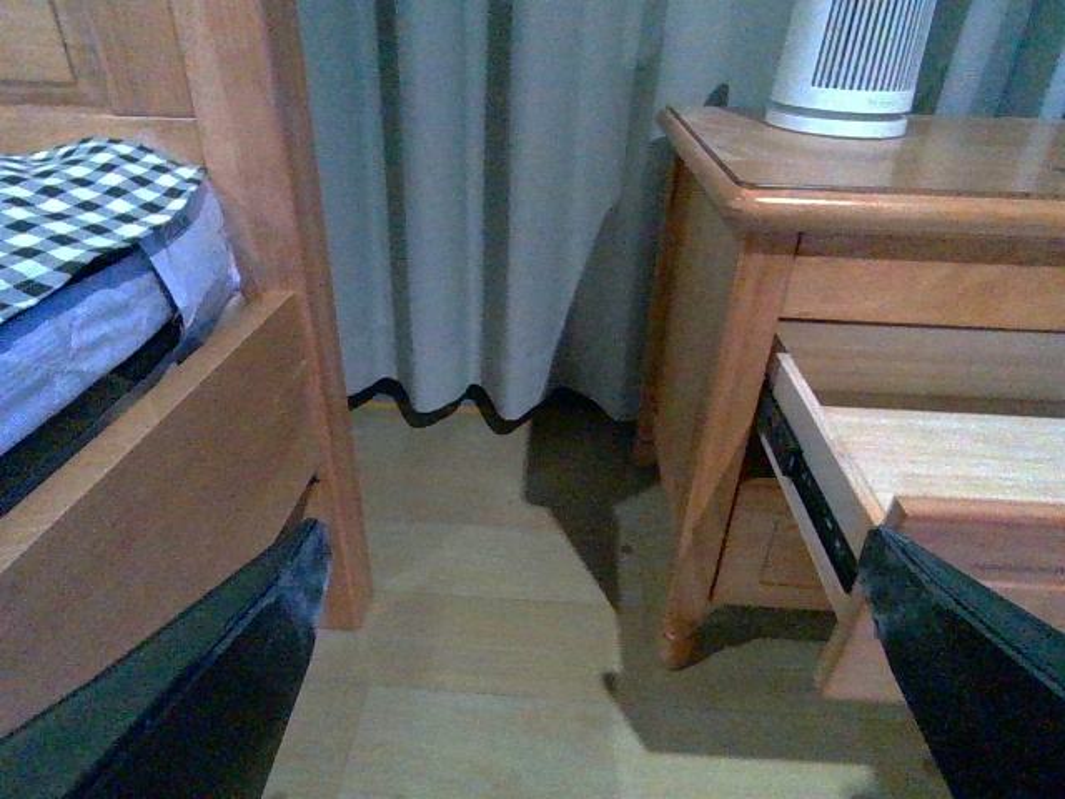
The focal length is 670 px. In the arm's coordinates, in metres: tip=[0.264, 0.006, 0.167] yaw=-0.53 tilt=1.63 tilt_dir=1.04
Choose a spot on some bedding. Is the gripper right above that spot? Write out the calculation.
Bedding: at (85, 202)
Where the gripper would land: below the image
Offset right in the image ≈ -0.257 m
Offset up in the image ≈ 0.298 m
Image right, in the arm's axes = (cos(yaw), sin(yaw)) = (cos(-0.53), sin(-0.53)) = (0.863, -0.506)
Image up, in the arm's axes = (-sin(yaw), cos(yaw)) = (0.506, 0.863)
Move = offset right · image right + offset up · image up = -0.257 · (0.863, -0.506) + 0.298 · (0.506, 0.863) = (-0.071, 0.387) m
Target = tip + move = (0.264, 0.006) + (-0.071, 0.387) = (0.193, 0.393) m
Length of the move = √((-0.071)² + 0.387²) = 0.393 m
Lined up (within 0.02 m)? 0.393 ≥ 0.02, so no
